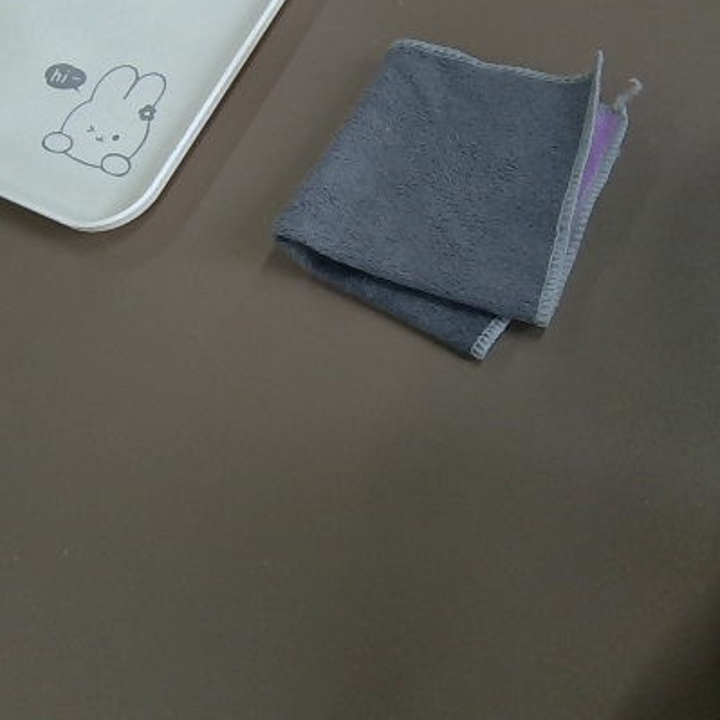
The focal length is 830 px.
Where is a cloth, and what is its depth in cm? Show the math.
Position in the image: (443, 210)
Edge pixels: (356, 112), (581, 230)
Apparent size = √((581 - 356)² + (230 - 112)²) = 254 px
Actual size ≈ 11.8 cm
Depth = focal length × actual size / apparent size = 830 × 11.8 / 254 = 38.6 cm
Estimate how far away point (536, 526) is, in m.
0.31
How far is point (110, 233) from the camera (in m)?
0.41
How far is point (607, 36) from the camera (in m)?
0.40
